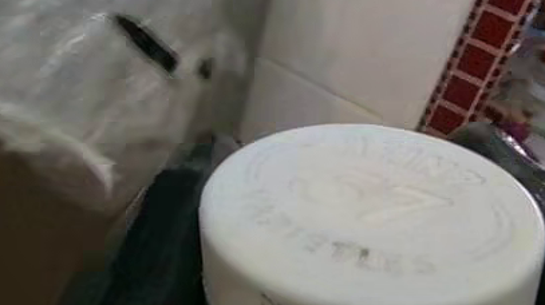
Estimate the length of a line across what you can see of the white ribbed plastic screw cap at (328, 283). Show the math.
Real span ≈ 3.6 cm
Edge pixels: (205, 283), (537, 283)
Span in pixels = 537 - 205 = 332 px
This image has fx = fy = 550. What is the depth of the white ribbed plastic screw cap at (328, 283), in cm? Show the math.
Distance from the camera = focal length × real span / span in pixels = 550 × 3.6 / 332 = 6.0 cm
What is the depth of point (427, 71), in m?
0.80
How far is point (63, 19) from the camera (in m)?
0.33
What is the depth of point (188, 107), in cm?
43.5
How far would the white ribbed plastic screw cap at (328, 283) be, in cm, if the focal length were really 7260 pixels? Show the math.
Distance from the camera = focal length × real span / span in pixels = 7260 × 3.6 / 332 = 78.7 cm
